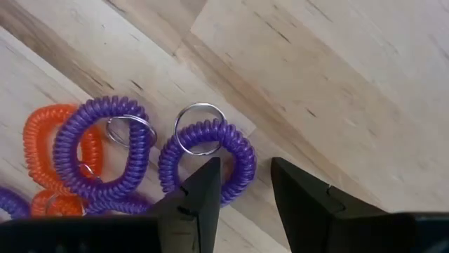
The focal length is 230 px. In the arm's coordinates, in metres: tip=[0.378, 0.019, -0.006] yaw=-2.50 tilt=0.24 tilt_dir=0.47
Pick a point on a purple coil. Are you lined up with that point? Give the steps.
Purple coil: pixel (203, 132)
Spot straight below the gripper: (248, 166)
Offset right in the image ~ -0.019 m
Offset up in the image ~ 0.018 m
Image right, in the arm's axes = (cos(yaw), sin(yaw)) = (cos(-2.50), sin(-2.50)) = (-0.801, -0.598)
Image up, in the arm's axes = (-sin(yaw), cos(yaw)) = (0.598, -0.801)
Move = offset right * image right + offset up * image up = -0.019 * (-0.801, -0.598) + 0.018 * (0.598, -0.801) = (0.026, -0.003) m
Goal = tip + move = (0.378, 0.019) + (0.026, -0.003) = (0.404, 0.016) m
Distance to move = sqrt(0.026**2 + (-0.003)**2) = 0.026 m
Lined up (within 0.02 m)? 0.026 >= 0.02, so no
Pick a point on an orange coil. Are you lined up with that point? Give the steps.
Orange coil: pixel (47, 118)
Spot straight below the gripper: (248, 166)
Offset right in the image ~ -0.100 m
Offset up in the image ~ 0.020 m
Image right, in the arm's axes = (cos(yaw), sin(yaw)) = (cos(-2.50), sin(-2.50)) = (-0.801, -0.598)
Image up, in the arm's axes = (-sin(yaw), cos(yaw)) = (0.598, -0.801)
Move = offset right * image right + offset up * image up = -0.100 * (-0.801, -0.598) + 0.020 * (0.598, -0.801) = (0.092, 0.044) m
Goal = tip + move = (0.378, 0.019) + (0.092, 0.044) = (0.470, 0.063) m
Distance to move = sqrt(0.092**2 + 0.044**2) = 0.102 m
Lined up (within 0.02 m)? 0.102 >= 0.02, so no
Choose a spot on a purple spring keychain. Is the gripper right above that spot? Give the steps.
Purple spring keychain: pixel (15, 204)
Spot straight below the gripper: (248, 166)
Offset right in the image ~ -0.136 m
Offset up in the image ~ -0.035 m
Image right, in the arm's axes = (cos(yaw), sin(yaw)) = (cos(-2.50), sin(-2.50)) = (-0.801, -0.598)
Image up, in the arm's axes = (-sin(yaw), cos(yaw)) = (0.598, -0.801)
Move = offset right * image right + offset up * image up = -0.136 * (-0.801, -0.598) + (-0.035) * (0.598, -0.801) = (0.088, 0.109) m
Goal = tip + move = (0.378, 0.019) + (0.088, 0.109) = (0.466, 0.128) m
Distance to move = sqrt(0.088**2 + 0.109**2) = 0.140 m
Lined up (within 0.02 m)? 0.140 >= 0.02, so no
